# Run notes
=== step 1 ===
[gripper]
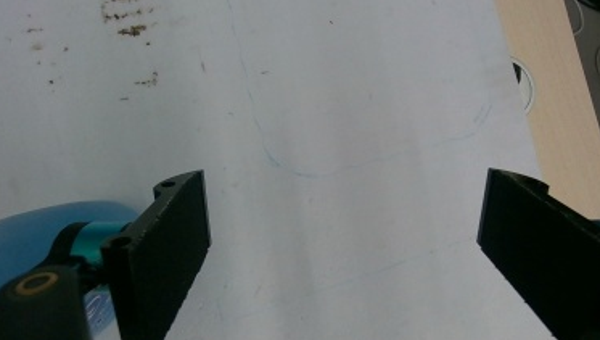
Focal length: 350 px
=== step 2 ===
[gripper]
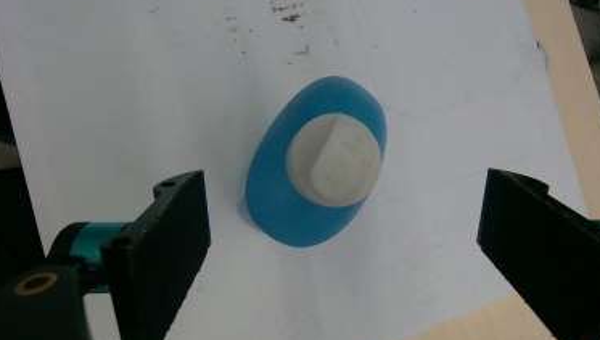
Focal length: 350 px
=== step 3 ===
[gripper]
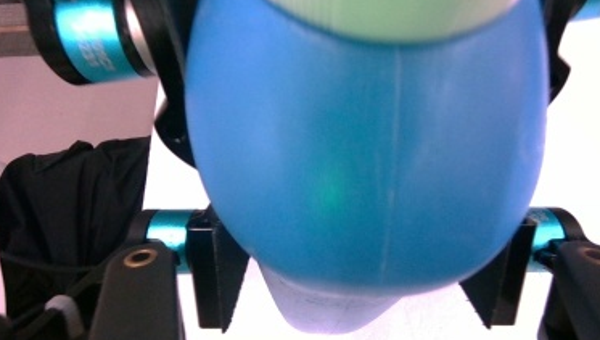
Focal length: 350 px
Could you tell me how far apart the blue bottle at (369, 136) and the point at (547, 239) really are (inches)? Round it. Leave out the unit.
2

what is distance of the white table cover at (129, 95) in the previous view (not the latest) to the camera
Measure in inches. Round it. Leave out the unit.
11

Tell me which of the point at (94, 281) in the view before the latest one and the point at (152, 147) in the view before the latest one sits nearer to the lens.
point at (94, 281) in the view before the latest one

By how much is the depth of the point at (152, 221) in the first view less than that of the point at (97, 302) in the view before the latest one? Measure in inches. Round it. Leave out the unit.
8

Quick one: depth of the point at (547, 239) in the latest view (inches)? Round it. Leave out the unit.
3

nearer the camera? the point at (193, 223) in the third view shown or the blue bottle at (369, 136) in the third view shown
blue bottle at (369, 136) in the third view shown

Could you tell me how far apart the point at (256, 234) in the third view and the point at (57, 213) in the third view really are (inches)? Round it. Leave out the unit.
16

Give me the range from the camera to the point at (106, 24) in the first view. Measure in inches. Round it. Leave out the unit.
8

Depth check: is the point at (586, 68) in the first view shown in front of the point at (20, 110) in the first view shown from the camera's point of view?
nope

